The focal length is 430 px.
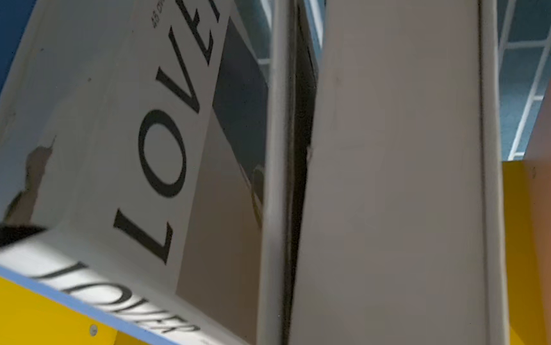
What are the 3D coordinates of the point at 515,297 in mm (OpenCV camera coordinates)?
(207, 99, 328)

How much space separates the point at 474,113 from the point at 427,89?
0.037 ft

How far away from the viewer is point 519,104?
1.445 ft

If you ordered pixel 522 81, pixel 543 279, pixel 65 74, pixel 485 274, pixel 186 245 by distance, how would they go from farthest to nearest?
1. pixel 522 81
2. pixel 543 279
3. pixel 186 245
4. pixel 65 74
5. pixel 485 274

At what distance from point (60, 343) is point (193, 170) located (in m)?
0.234

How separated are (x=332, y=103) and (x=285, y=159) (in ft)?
0.062

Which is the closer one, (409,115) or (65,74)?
(409,115)

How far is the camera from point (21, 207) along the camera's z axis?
151mm

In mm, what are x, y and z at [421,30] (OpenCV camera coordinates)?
(34, -29, 99)

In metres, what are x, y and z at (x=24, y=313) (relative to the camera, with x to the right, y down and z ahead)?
(-0.175, 0.098, 0.343)

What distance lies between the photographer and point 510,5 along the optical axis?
360mm

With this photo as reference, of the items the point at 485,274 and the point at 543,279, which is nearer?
the point at 485,274

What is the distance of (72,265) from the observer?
158 mm

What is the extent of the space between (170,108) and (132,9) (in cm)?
3.5

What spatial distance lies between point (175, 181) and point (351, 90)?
125 mm

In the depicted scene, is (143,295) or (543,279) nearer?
(143,295)

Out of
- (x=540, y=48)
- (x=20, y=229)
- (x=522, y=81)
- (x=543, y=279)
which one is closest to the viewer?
(x=20, y=229)

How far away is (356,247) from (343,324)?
0.045 ft

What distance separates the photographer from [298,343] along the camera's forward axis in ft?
0.233

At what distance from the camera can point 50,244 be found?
147mm

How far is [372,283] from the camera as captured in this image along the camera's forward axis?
0.073 m

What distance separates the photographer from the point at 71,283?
0.167 m

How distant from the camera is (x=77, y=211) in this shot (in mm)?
151
